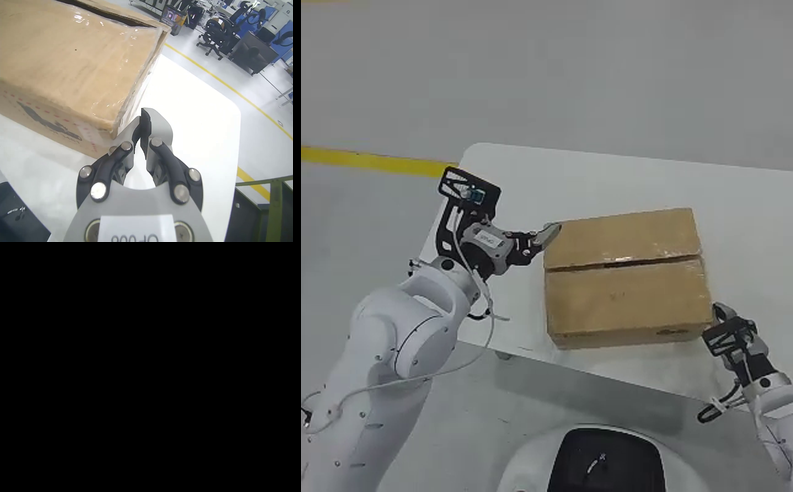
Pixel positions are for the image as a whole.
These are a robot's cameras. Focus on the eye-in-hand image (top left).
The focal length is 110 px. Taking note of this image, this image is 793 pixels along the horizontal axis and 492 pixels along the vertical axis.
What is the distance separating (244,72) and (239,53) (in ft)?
1.519

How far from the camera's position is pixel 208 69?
195.0 centimetres

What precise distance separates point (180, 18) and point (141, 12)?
1145 mm

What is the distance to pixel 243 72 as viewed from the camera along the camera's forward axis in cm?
244.6

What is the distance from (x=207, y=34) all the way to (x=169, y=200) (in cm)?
335.0

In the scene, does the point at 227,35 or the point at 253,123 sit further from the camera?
the point at 227,35

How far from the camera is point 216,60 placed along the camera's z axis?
231.9cm

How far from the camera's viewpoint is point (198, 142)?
291mm

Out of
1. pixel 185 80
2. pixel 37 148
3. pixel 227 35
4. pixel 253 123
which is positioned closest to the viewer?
pixel 37 148

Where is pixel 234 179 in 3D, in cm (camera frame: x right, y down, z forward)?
(24.1, 15.3, 26.0)

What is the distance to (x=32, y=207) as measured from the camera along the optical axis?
152 mm

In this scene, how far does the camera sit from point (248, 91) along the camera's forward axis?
6.586 feet

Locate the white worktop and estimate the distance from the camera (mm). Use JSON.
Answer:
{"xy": [194, 103], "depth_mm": 365}

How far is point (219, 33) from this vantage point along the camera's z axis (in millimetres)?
2137

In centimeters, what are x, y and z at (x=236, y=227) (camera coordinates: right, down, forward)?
(65.9, 73.4, 64.8)

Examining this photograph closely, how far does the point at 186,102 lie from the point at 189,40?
2.967m

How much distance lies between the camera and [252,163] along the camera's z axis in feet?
3.687

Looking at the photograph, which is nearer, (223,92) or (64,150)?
(64,150)
